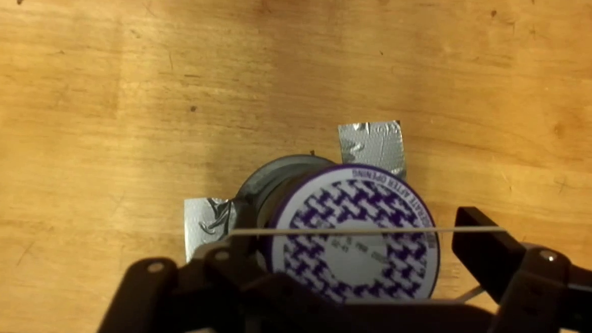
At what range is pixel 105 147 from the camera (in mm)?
263

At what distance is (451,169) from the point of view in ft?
0.953

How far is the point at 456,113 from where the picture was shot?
11.59 inches

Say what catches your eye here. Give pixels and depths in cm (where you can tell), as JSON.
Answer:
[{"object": "lid", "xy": [356, 257], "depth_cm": 14.4}, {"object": "rubber band", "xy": [333, 231]}]

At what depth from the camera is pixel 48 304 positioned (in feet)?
0.823

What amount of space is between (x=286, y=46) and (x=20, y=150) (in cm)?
20.5

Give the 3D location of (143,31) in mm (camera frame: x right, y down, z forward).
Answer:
(-112, -100, 271)

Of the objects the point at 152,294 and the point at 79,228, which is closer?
the point at 152,294

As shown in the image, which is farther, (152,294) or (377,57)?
(377,57)

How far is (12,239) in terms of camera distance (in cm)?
25.1

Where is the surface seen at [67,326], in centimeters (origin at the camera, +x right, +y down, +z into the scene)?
(-15.7, 11.0, 25.1)

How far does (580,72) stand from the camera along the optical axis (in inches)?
12.15

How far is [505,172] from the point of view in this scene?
0.295 metres

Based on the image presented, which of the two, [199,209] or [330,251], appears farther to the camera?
[199,209]

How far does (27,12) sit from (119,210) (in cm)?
15.7

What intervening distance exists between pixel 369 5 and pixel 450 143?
12.6cm

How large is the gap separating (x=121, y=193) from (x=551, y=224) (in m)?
0.328

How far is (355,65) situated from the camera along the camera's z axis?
28.8cm
